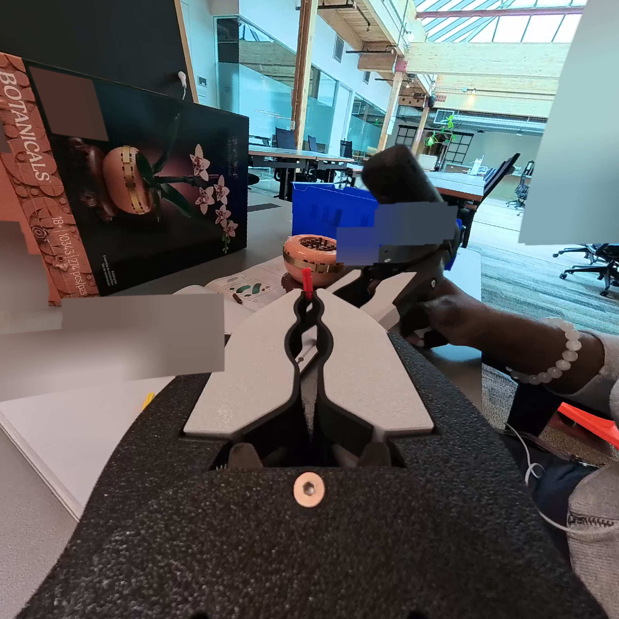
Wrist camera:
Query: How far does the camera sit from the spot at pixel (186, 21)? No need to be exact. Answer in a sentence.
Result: By my estimate, the spot at pixel (186, 21) is 368cm from the camera.
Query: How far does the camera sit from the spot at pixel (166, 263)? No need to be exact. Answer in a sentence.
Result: By my estimate, the spot at pixel (166, 263) is 33cm from the camera.
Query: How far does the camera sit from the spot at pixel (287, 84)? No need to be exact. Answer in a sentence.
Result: By my estimate, the spot at pixel (287, 84) is 467cm from the camera.
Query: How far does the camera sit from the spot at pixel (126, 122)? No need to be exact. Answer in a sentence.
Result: By my estimate, the spot at pixel (126, 122) is 24cm from the camera.
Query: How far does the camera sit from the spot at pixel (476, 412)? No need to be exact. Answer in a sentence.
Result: By my estimate, the spot at pixel (476, 412) is 7cm from the camera.
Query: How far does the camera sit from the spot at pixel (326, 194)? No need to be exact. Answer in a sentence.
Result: By my estimate, the spot at pixel (326, 194) is 43cm from the camera.
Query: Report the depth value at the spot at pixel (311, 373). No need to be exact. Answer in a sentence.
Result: The distance from the camera to the spot at pixel (311, 373) is 23cm.
